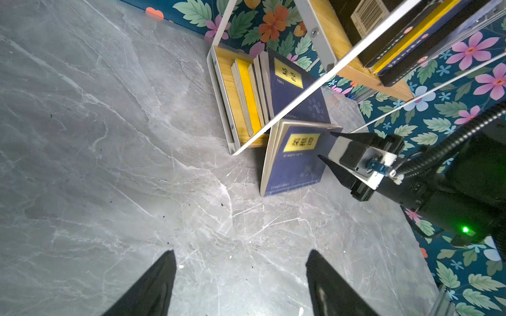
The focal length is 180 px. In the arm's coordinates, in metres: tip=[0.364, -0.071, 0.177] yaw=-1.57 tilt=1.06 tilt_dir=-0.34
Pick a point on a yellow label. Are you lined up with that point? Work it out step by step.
Yellow label: pixel (285, 73)
Going straight down, the gripper lands at: (172, 264)
Offset right in the image ~ 0.131 m
Offset up in the image ~ 0.297 m
Image right, in the arm's axes = (cos(yaw), sin(yaw)) = (cos(-1.57), sin(-1.57)) = (0.001, -1.000)
Image up, in the arm's axes = (-sin(yaw), cos(yaw)) = (1.000, 0.001)
Move = offset right * image right + offset up * image up = 0.131 * (0.001, -1.000) + 0.297 * (1.000, 0.001) = (0.297, -0.131) m
New position = tip + move = (0.364, -0.071) + (0.297, -0.131) = (0.661, -0.202) m
Distance to move = sqrt(0.297**2 + (-0.131)**2) = 0.325 m
Lined up (within 0.02 m)? 0.325 >= 0.02, so no
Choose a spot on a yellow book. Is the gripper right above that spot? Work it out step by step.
Yellow book: pixel (389, 57)
Going straight down, the gripper lands at: (172, 264)
Offset right in the image ~ 0.138 m
Offset up in the image ~ 0.176 m
Image right, in the arm's axes = (cos(yaw), sin(yaw)) = (cos(-1.57), sin(-1.57)) = (0.001, -1.000)
Image up, in the arm's axes = (-sin(yaw), cos(yaw)) = (1.000, 0.001)
Move = offset right * image right + offset up * image up = 0.138 * (0.001, -1.000) + 0.176 * (1.000, 0.001) = (0.176, -0.138) m
New position = tip + move = (0.364, -0.071) + (0.176, -0.138) = (0.540, -0.209) m
Distance to move = sqrt(0.176**2 + (-0.138)**2) = 0.224 m
Lined up (within 0.02 m)? 0.224 >= 0.02, so no
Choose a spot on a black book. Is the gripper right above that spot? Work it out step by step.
Black book: pixel (427, 50)
Going straight down, the gripper lands at: (172, 264)
Offset right in the image ~ 0.161 m
Offset up in the image ~ 0.173 m
Image right, in the arm's axes = (cos(yaw), sin(yaw)) = (cos(-1.57), sin(-1.57)) = (0.001, -1.000)
Image up, in the arm's axes = (-sin(yaw), cos(yaw)) = (1.000, 0.001)
Move = offset right * image right + offset up * image up = 0.161 * (0.001, -1.000) + 0.173 * (1.000, 0.001) = (0.173, -0.161) m
New position = tip + move = (0.364, -0.071) + (0.173, -0.161) = (0.537, -0.232) m
Distance to move = sqrt(0.173**2 + (-0.161)**2) = 0.236 m
Lined up (within 0.02 m)? 0.236 >= 0.02, so no
